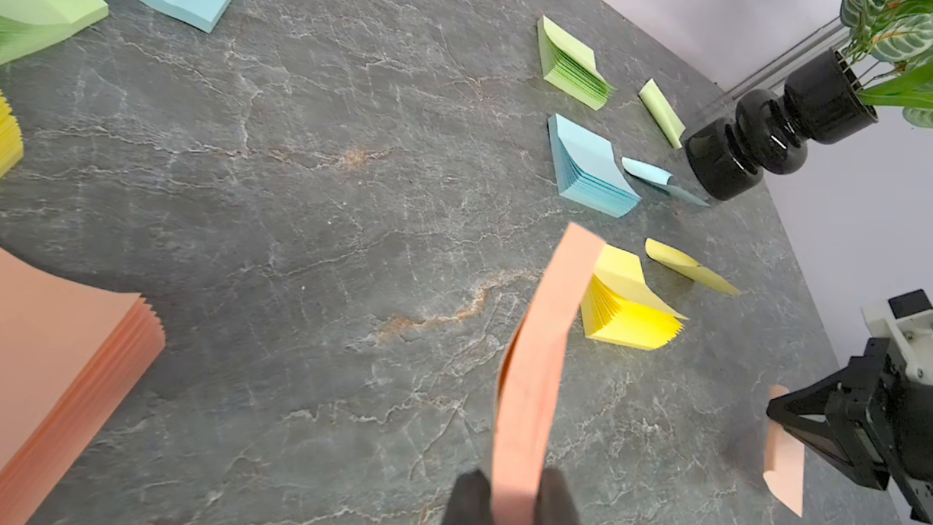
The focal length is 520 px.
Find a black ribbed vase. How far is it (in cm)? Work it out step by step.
Position in the image: (750, 144)
Edges: (753, 90), (799, 167)
Size in pixels = √((799 - 753)² + (167 - 90)²) = 90 px
Actual size ≈ 9.7 cm
Distance = focal length · actual size / size in pixels = 520 · 9.7 / 90 = 56.0 cm
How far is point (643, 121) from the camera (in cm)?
60.5
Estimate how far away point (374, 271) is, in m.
0.288
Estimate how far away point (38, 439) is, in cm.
15.0
